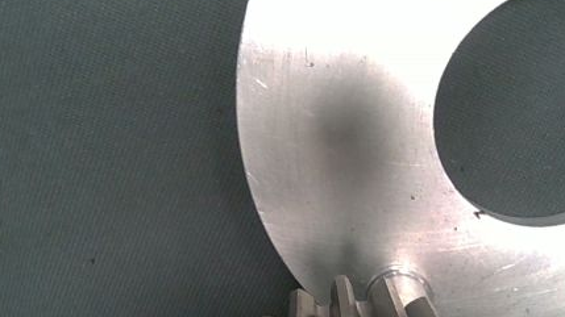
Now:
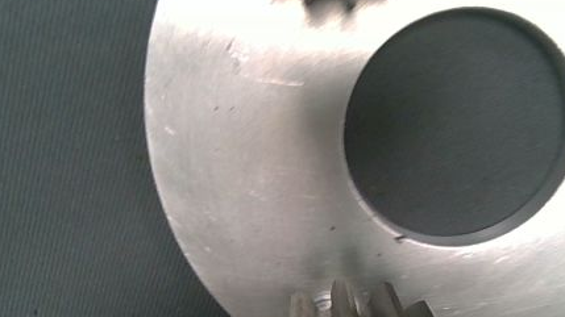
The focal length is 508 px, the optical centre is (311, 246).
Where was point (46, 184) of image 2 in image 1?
[123, 131]
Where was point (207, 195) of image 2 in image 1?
[289, 153]
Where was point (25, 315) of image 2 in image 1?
[83, 264]
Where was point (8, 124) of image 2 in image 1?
[92, 66]
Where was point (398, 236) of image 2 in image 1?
[477, 211]
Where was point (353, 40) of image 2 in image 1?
[458, 5]
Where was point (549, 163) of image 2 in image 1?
out of view
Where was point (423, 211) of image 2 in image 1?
[502, 189]
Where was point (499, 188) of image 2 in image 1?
out of view
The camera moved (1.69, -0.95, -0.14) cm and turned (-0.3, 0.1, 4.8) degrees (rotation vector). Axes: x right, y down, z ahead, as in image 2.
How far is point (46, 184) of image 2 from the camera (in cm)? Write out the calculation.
In image 1: (123, 131)
Lens distortion: small
Corrected for the turn = (123, 131) rotated by (0.3, -0.1, -4.8) degrees = (113, 144)
Shift in x = 113 − 46 = 67 px
Pixels from centre = 113 − 311 = -198 px
Depth = (focal length × move right − pixels from centre × move ahead) / shift = (508 × 1.69 − (-198) × (-0.14)) / 67 = (858.52 − 27.72) / 67 = 830.8 / 67 = 12.4 cm
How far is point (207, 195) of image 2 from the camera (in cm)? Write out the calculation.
In image 1: (289, 153)
Lens distortion: small
Corrected for the turn = (289, 153) rotated by (0.3, -0.1, -4.8) degrees = (280, 152)
Shift in x = 280 − 207 = 73 px
Pixels from centre = 280 − 311 = -31 px
Depth = (focal length × move right − pixels from centre × move ahead) / shift = (508 × 1.69 − (-31) × (-0.14)) / 73 = (858.52 − 4.34) / 73 = 854.18 / 73 = 11.7 cm
